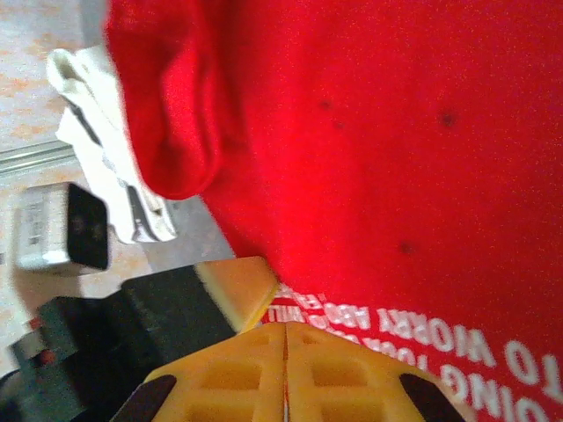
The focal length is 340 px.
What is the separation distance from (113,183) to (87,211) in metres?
0.28

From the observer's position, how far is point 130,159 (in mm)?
362

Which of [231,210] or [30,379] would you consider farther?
[231,210]

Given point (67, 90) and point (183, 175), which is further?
point (67, 90)

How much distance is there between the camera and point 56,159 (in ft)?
2.20

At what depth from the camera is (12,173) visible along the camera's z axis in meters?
0.64

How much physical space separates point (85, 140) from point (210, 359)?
493mm

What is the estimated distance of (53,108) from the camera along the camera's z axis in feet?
1.85

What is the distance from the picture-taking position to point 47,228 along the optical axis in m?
0.17

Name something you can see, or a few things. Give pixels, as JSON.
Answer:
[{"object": "red t-shirt", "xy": [378, 132]}]

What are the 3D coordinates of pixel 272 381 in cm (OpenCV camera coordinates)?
(-0.2, 3.2, 6.2)

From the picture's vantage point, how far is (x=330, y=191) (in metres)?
0.11

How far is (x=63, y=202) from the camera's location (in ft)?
0.56

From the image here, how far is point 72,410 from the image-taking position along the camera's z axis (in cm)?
11.7

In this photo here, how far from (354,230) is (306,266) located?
0.112 feet

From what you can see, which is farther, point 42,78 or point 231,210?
point 42,78

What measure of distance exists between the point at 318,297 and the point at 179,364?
0.08m

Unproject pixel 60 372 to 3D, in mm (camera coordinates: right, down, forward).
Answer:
(-80, 58, 120)
